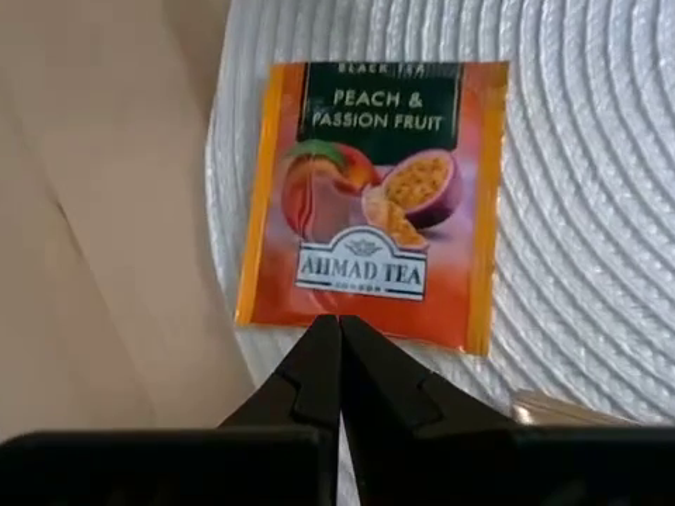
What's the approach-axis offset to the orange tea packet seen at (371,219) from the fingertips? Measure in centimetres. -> around 1.6 cm
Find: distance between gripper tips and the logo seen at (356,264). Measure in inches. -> around 0.7 in
